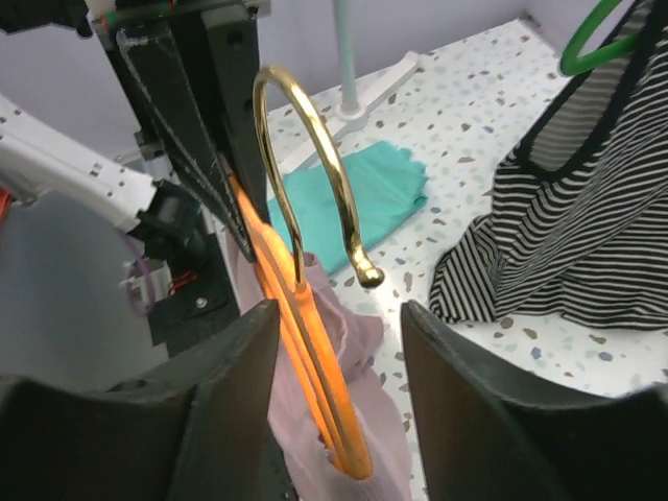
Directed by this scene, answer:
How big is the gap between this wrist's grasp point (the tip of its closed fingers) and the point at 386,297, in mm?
427

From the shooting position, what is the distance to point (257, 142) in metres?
0.21

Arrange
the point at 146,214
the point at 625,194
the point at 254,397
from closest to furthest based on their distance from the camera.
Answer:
the point at 254,397 < the point at 625,194 < the point at 146,214

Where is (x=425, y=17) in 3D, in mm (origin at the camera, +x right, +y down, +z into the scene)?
(160, -460, 782)

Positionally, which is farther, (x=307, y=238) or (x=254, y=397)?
(x=307, y=238)

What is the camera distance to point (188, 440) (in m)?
0.06

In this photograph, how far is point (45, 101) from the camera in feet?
2.13

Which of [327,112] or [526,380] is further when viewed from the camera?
[327,112]

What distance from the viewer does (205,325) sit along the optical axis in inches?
22.56

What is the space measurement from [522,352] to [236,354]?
502mm

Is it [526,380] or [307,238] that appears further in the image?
[307,238]

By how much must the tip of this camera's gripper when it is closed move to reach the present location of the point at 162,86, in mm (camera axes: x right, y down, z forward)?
(-80, -95, 35)

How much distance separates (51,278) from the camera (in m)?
0.65

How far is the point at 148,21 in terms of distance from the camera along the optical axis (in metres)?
0.17

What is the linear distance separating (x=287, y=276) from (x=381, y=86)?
698mm

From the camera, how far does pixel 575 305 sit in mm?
521

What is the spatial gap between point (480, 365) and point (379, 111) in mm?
723

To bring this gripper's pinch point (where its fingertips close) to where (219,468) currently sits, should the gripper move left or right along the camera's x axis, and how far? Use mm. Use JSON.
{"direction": "left", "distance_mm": 22}

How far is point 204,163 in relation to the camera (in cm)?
20.6

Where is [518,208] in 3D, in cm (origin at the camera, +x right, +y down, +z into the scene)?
(17.2, -4.7, 39.9)

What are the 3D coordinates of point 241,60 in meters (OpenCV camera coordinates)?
(-0.047, -0.092, 0.191)

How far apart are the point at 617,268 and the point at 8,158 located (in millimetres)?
696

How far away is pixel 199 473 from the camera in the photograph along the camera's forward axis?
0.07 m

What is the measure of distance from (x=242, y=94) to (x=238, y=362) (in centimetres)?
15.4

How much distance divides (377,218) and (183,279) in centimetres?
30.1

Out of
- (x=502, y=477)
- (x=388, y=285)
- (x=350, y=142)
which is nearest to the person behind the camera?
(x=502, y=477)

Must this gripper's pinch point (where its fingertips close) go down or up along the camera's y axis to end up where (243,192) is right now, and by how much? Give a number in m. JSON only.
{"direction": "up", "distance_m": 0.052}
